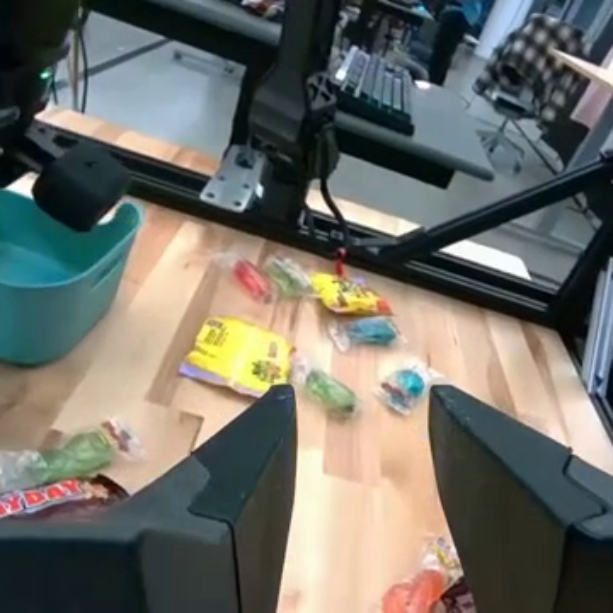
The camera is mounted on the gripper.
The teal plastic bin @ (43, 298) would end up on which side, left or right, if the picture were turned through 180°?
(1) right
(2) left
1
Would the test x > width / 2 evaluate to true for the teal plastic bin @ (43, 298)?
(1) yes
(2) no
2
